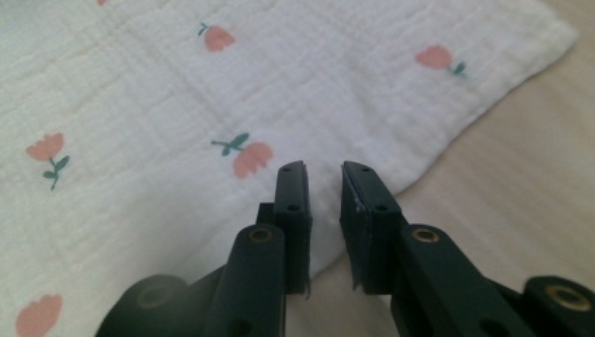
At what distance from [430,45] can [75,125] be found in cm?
17.5

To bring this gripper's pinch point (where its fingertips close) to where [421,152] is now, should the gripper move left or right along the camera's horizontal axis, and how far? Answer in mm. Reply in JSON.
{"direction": "right", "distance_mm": 40}

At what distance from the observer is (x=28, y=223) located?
129 millimetres

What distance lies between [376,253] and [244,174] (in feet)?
0.229

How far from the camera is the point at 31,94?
0.532ft

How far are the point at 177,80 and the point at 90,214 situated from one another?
0.240ft

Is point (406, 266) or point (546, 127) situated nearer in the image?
point (406, 266)

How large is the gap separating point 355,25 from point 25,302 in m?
0.184

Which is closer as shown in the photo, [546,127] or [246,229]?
[246,229]

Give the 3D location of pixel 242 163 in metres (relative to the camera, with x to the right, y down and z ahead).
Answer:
(-0.023, -0.002, 0.128)

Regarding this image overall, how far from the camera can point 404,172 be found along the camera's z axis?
118 mm

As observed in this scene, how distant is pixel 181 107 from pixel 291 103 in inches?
2.08

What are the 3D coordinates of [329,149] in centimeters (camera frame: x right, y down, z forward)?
(1.3, -0.8, 12.6)

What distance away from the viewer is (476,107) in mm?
126

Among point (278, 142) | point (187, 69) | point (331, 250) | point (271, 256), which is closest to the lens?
point (271, 256)

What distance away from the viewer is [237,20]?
165mm

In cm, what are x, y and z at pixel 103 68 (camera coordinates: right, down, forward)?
(-10.5, -5.4, 16.3)

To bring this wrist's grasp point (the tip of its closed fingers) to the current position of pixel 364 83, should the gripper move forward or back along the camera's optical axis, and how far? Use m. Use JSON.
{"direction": "forward", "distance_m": 0.025}

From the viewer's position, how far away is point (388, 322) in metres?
0.097

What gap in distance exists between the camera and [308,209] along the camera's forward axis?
3.05 inches

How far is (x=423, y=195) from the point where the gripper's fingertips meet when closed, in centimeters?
3.8

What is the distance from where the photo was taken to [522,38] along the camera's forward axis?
0.137m

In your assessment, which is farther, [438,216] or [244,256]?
[438,216]

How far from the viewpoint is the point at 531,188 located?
4.31 inches

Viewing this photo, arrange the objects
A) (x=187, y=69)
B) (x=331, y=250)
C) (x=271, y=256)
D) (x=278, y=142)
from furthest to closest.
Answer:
(x=187, y=69) > (x=278, y=142) > (x=331, y=250) > (x=271, y=256)

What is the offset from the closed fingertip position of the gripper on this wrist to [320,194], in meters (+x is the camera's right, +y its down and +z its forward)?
(0.000, 0.003, 0.003)
